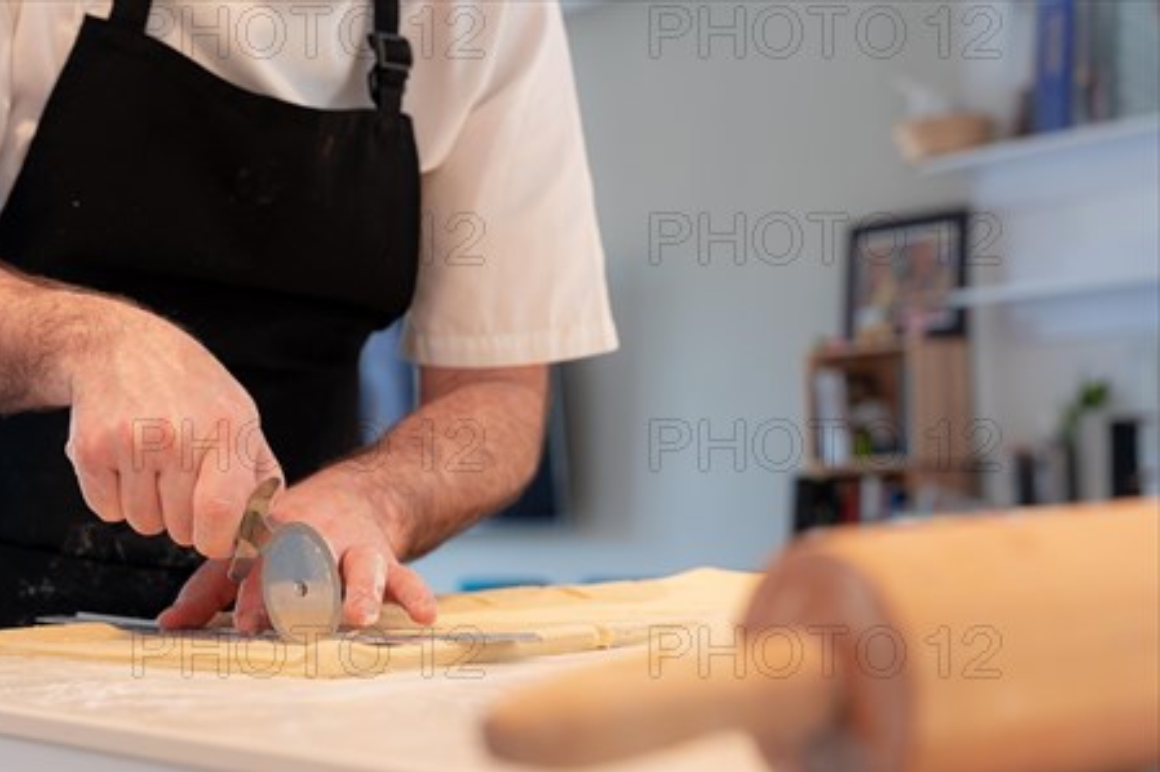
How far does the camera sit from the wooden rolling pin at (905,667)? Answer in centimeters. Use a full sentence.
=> The wooden rolling pin at (905,667) is at a depth of 77.2 centimeters.
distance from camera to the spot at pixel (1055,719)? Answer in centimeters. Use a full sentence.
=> In camera coordinates, the spot at pixel (1055,719) has a depth of 79.1 centimeters.
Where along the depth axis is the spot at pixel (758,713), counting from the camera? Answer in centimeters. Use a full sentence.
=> The estimated depth of the spot at pixel (758,713) from the camera is 77.0 centimeters.
